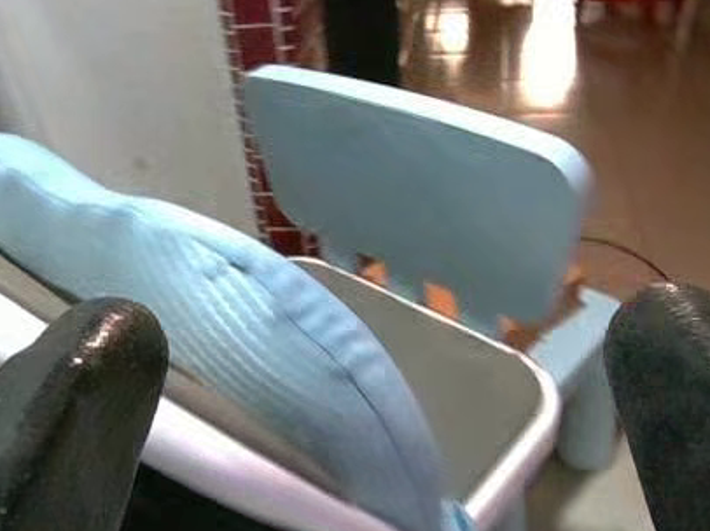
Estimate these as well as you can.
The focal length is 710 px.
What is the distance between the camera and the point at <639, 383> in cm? Roughly 9.2 cm.
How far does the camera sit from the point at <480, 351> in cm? I'd estimate 66.8 cm.
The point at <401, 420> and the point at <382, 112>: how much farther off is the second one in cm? My estimate is 27.7 cm.
